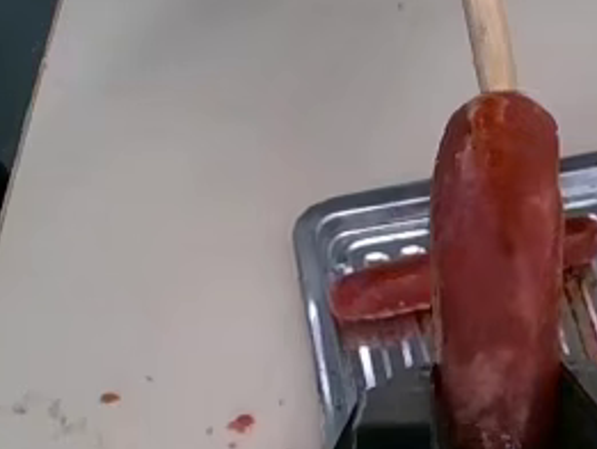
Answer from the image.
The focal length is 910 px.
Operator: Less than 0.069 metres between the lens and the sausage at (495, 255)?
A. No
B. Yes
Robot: A
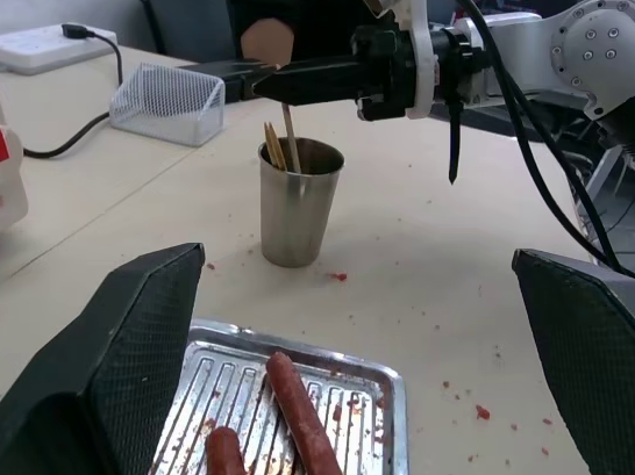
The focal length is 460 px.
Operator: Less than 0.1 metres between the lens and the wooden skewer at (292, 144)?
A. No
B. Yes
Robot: A
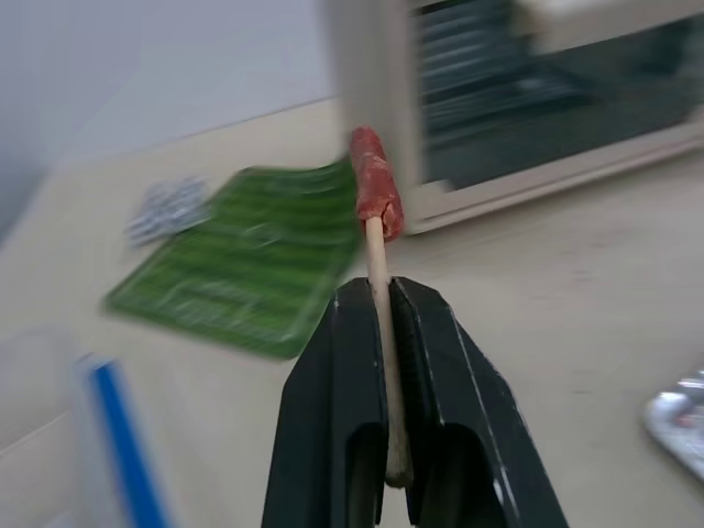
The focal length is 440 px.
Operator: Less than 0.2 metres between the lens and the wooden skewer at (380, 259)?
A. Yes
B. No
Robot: A
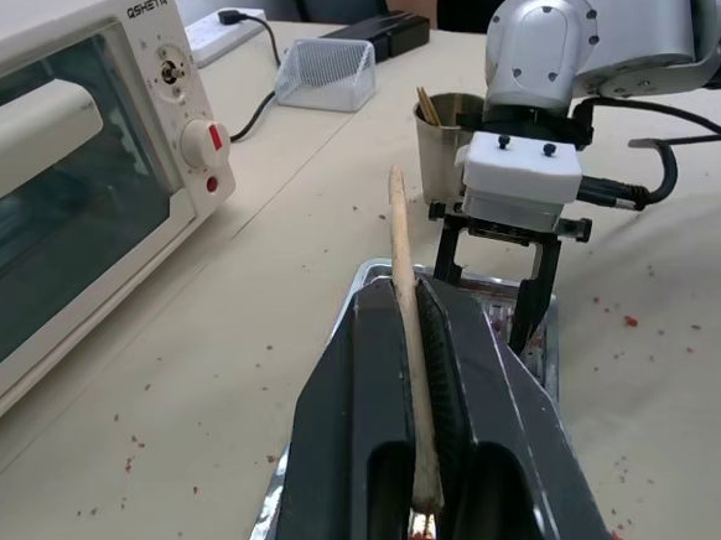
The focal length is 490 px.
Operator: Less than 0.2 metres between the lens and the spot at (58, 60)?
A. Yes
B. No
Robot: B
